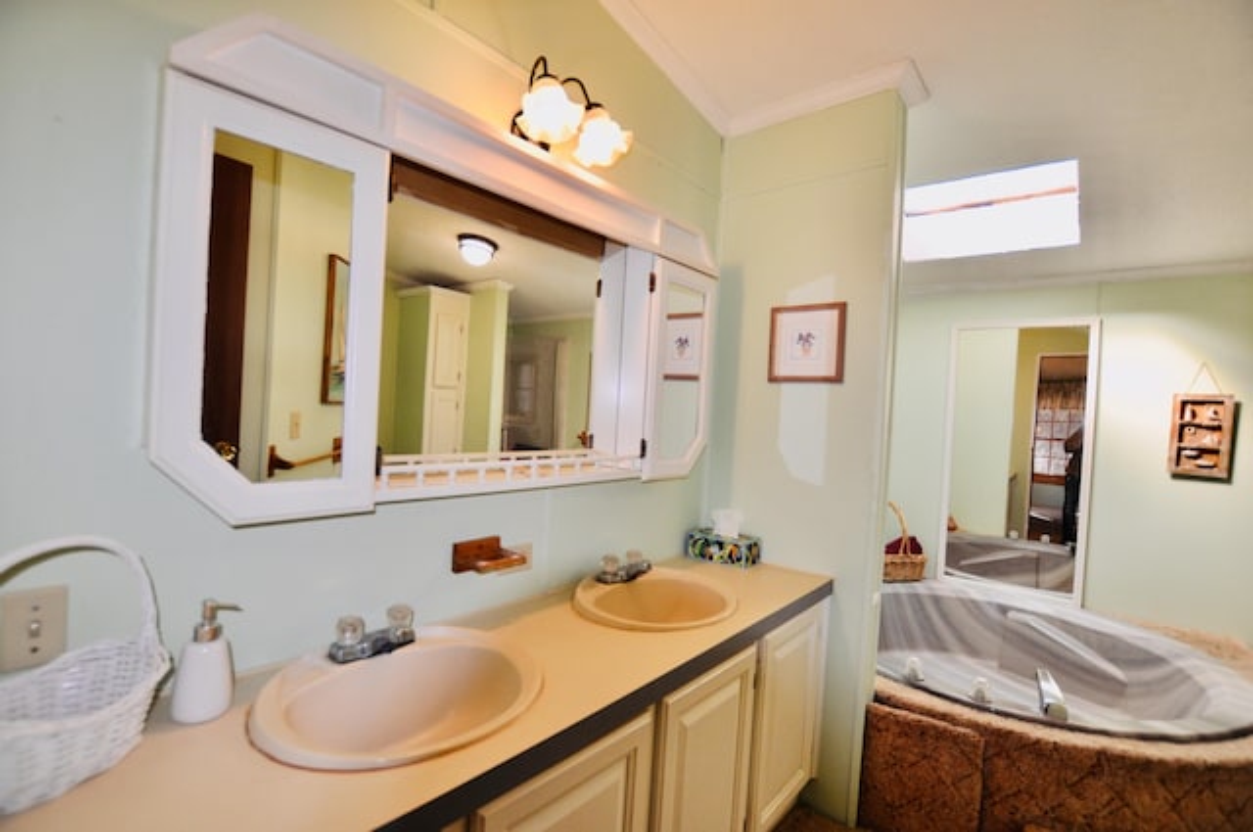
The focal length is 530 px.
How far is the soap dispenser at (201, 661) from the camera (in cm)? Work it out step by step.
Endpoints: (214, 599), (197, 724)
Physical size ≈ 21.6 cm
Size in the image = √((214 - 197)² + (724 - 599)²) = 126 px
Distance = focal length · physical size / size in the image = 530 · 21.6 / 126 = 90.9 cm
